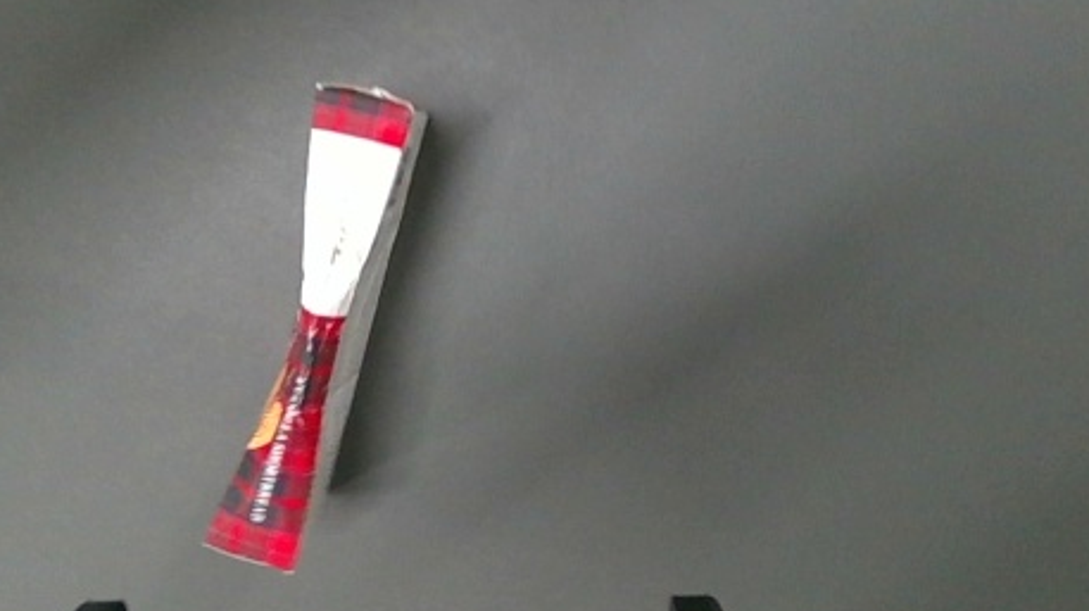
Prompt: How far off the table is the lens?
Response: 48.0 centimeters

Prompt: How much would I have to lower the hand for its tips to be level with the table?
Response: 32.8 centimeters

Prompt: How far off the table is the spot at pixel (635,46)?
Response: 0.0 centimeters

